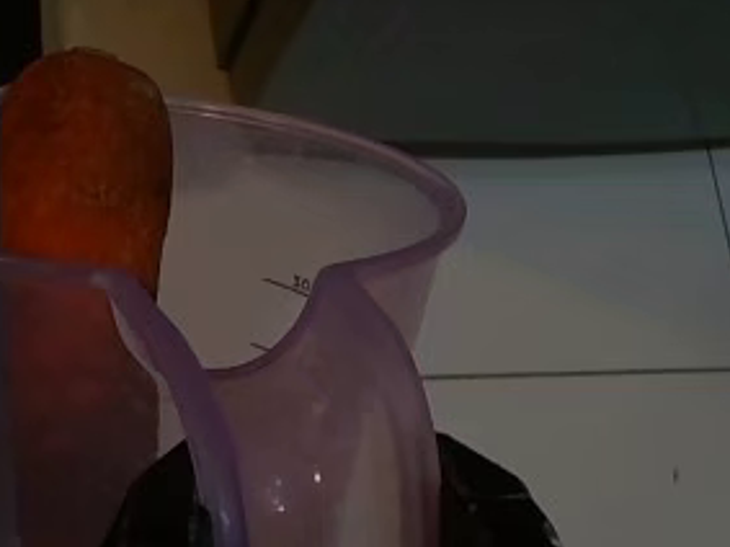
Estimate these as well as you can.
Along the optical axis, what's the offset from point (282,39) to point (682,401), in cm? Number only.
Answer:
15.7
Depth to point (617,199), please. (in cm) Number only.
Answer:
90.7
Compared with point (243,42), is point (192,517) farther from the camera?
Answer:
No.
Depth estimate for point (205,24), please. (in cm) Number only.
Answer:
85.9
Depth reading at point (581,248), in cm? Number only.
Answer:
87.9
Give an estimate of the distance between point (243,42) and point (581,248). (in cm) Number only.
Answer:
31.7
How far off is point (282,39) from point (682,401), in cm? Number only.
Answer:
42.8
